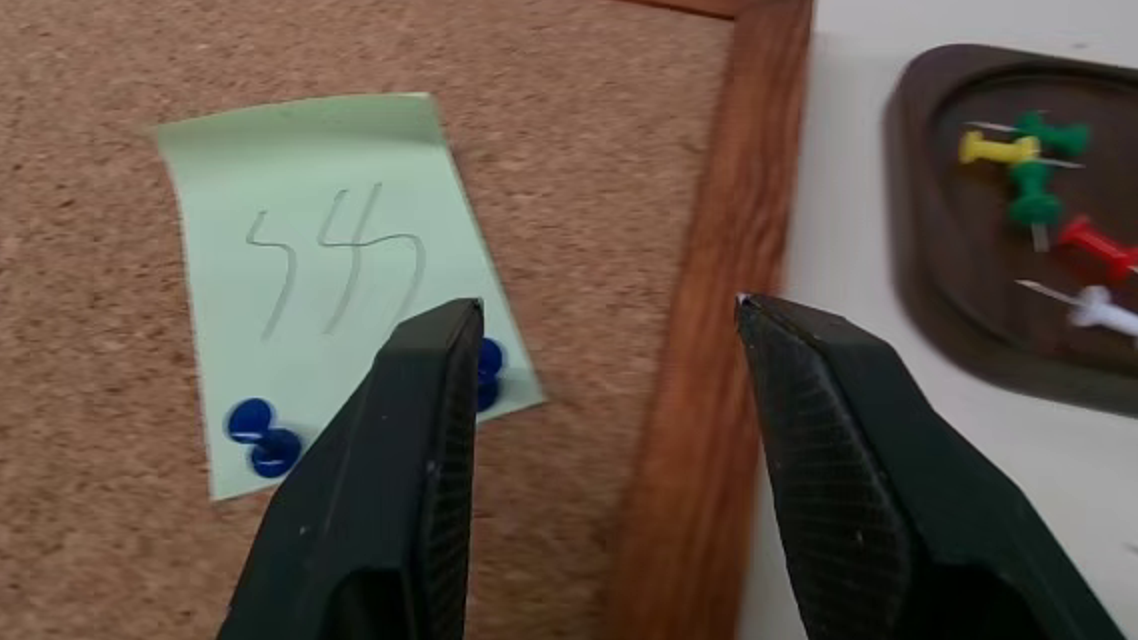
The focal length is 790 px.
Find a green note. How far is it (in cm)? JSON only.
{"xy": [337, 273], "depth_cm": 13.9}
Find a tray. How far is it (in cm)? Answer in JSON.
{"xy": [1053, 253], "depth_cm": 14.7}
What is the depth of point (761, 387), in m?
0.094
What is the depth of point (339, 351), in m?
0.129
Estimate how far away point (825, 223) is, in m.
0.163
